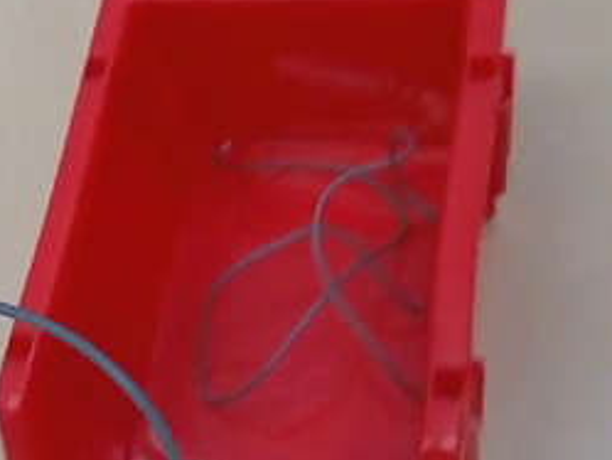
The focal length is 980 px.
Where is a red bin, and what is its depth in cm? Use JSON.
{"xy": [224, 84], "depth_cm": 32.2}
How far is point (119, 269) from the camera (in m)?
0.300
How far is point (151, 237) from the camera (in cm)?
32.0
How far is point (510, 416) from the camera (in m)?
0.297
